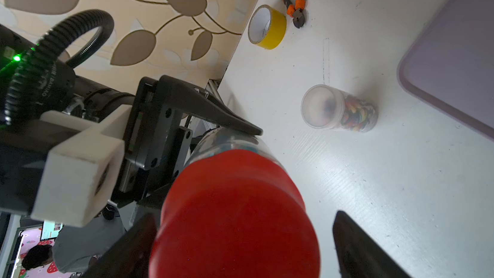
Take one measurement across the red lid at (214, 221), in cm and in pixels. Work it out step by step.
True size ≈ 5.3 cm
Opposite edges: (161, 221), (310, 221)
Apparent size = 310 − 161 = 149 px
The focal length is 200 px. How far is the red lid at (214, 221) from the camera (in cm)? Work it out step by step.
Distance = focal length × true size ÷ apparent size = 200 × 5.3 ÷ 149 = 7.1 cm
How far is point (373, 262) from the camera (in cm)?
6.8
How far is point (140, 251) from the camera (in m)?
0.081
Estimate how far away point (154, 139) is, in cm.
15.4
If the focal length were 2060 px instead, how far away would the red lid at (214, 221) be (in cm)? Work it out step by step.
Distance = focal length × true size ÷ apparent size = 2060 × 5.3 ÷ 149 = 73.3 cm
